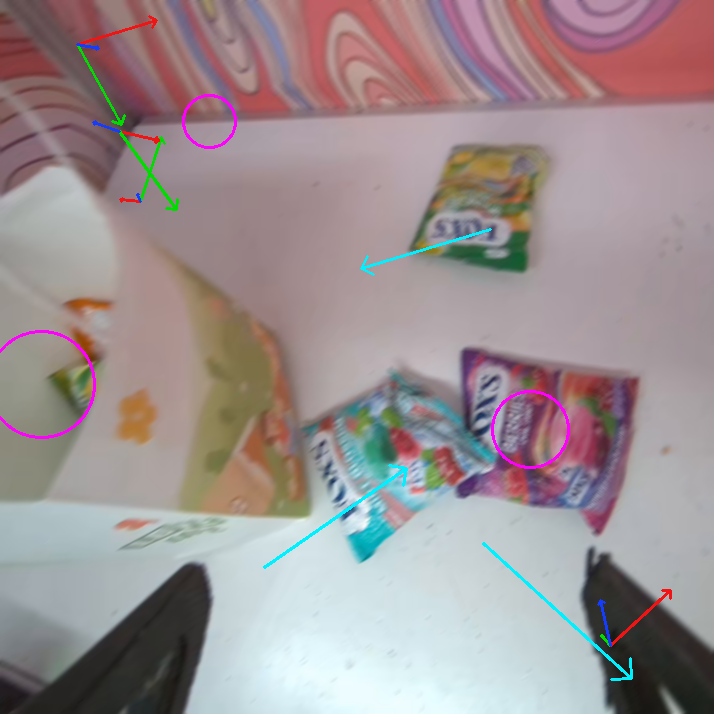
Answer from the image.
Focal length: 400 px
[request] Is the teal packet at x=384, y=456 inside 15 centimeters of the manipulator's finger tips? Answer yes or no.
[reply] no
